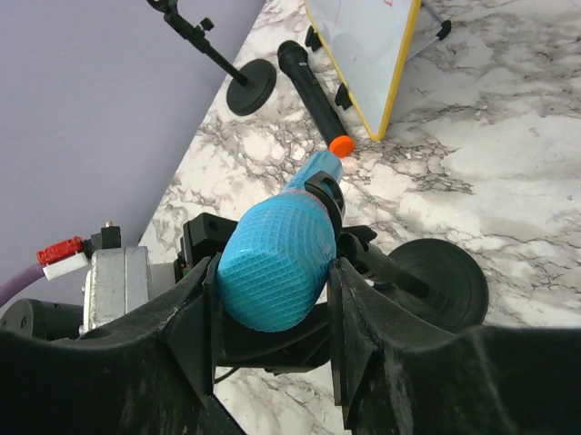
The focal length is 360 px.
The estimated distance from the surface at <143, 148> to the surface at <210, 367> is twenty-seven inches.
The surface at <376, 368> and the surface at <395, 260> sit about thirteen inches from each other.
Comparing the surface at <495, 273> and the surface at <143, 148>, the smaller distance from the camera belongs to the surface at <495, 273>.
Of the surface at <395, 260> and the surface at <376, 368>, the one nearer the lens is the surface at <376, 368>.
